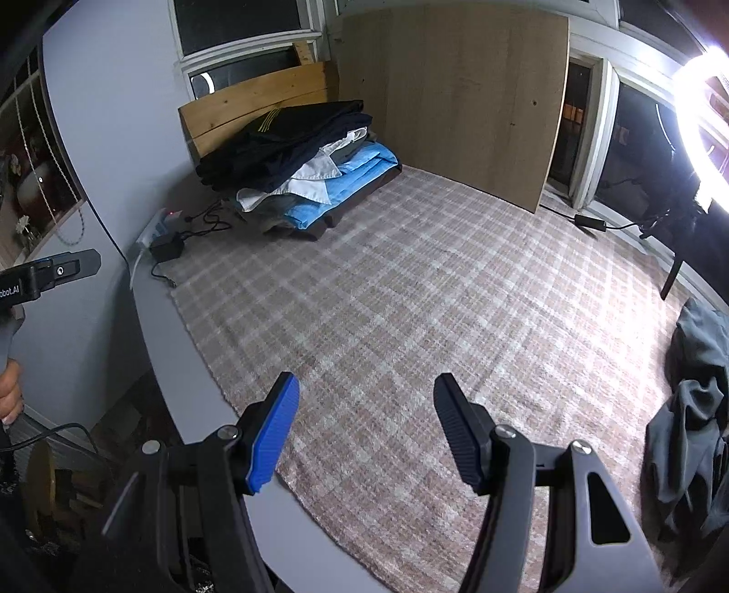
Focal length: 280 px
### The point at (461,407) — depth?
0.086 meters.

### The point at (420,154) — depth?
0.543 meters.

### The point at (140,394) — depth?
0.601 meters.

